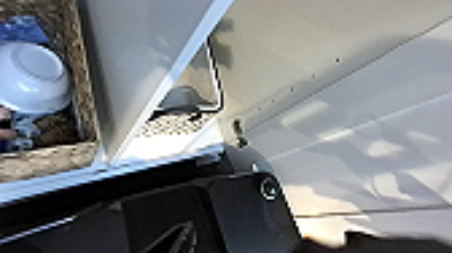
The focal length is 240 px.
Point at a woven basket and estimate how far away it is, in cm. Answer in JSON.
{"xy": [82, 95], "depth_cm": 52.3}
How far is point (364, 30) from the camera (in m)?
0.45
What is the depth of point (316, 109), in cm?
57.2
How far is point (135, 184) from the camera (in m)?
0.75
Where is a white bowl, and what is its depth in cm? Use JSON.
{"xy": [30, 76], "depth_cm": 50.8}
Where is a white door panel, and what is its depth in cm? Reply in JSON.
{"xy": [337, 100], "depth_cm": 52.5}
